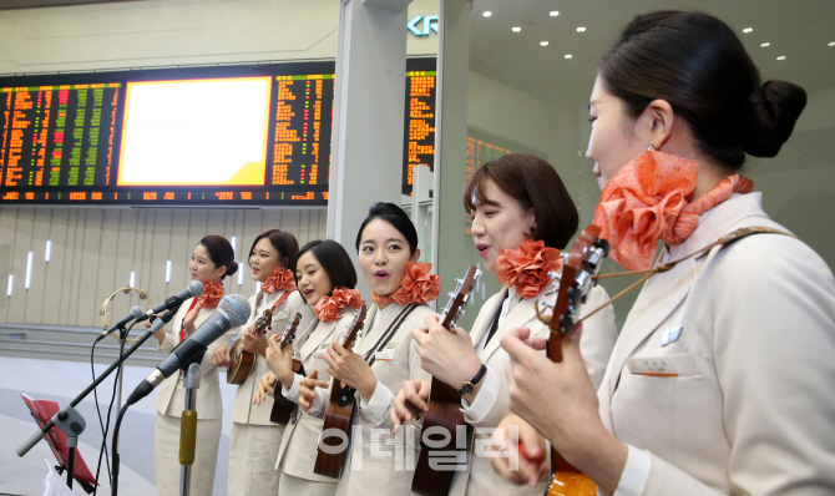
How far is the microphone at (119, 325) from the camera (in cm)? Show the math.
Edges: (99, 313), (144, 313)
Actual size across the view ≈ 19.8 cm
Size in pixels = 144 - 99 = 45 px
Focal length ≈ 550 px
Depth = focal length · actual size / size in pixels = 550 · 19.8 / 45 = 242.0 cm
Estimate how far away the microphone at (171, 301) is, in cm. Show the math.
Edges: (146, 313), (203, 284)
Actual size across the view ≈ 26.1 cm
Size in pixels = √((203 - 146)² + (313 - 284)²) = 64 px
Depth = focal length · actual size / size in pixels = 550 · 26.1 / 64 = 224.3 cm
